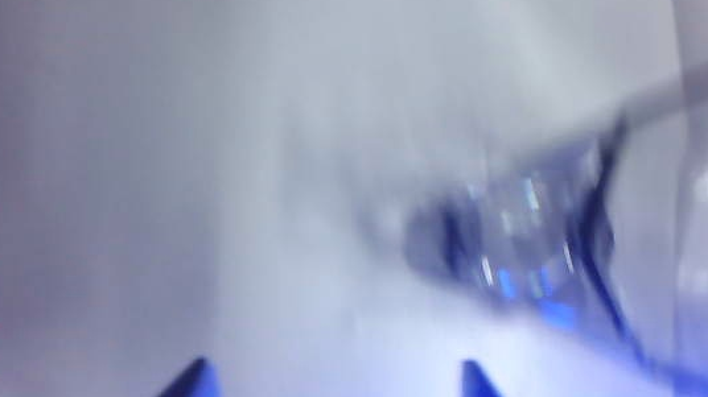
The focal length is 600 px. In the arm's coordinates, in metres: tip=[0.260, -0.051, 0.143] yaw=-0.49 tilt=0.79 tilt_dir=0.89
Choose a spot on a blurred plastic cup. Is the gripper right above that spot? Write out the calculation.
Blurred plastic cup: at (700, 245)
Going straight down, the gripper lands at: (301, 326)
Gap right in the image ~ 0.163 m
Gap up in the image ~ 0.035 m
Image right, in the arm's axes = (cos(yaw), sin(yaw)) = (cos(-0.49), sin(-0.49)) = (0.882, -0.471)
Image up, in the arm's axes = (-sin(yaw), cos(yaw)) = (0.471, 0.882)
Move = gap right * image right + gap up * image up = 0.163 * (0.882, -0.471) + 0.035 * (0.471, 0.882) = (0.160, -0.046) m
New position = tip + move = (0.260, -0.051) + (0.160, -0.046) = (0.420, -0.097) m
Distance to move = sqrt(0.160**2 + (-0.046)**2) = 0.166 m
Lined up (within 0.02 m)? 0.166 >= 0.02, so no
